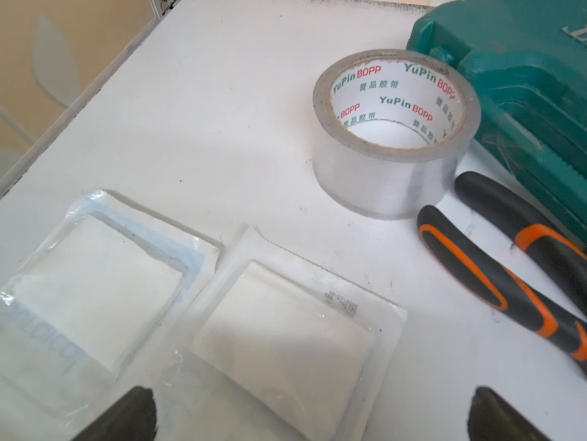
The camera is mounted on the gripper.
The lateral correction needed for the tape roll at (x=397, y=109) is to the right.
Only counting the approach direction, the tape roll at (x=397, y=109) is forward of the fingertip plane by 17.7 centimetres.
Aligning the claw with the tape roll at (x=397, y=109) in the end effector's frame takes 6.1 centimetres to the right and 5.2 centimetres up.
